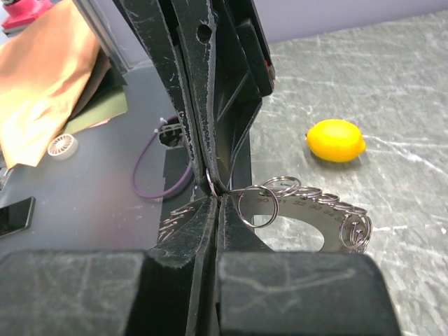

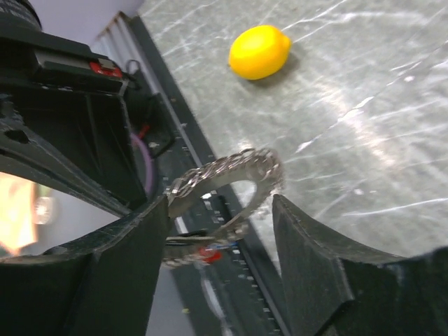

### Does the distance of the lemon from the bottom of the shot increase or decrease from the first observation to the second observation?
Increase.

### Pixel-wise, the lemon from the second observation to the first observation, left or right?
Right.

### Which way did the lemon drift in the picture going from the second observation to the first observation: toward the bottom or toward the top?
Toward the bottom.

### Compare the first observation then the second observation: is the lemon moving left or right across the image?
Left.

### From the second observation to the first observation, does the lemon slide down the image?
Yes.

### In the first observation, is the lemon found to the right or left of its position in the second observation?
Right.

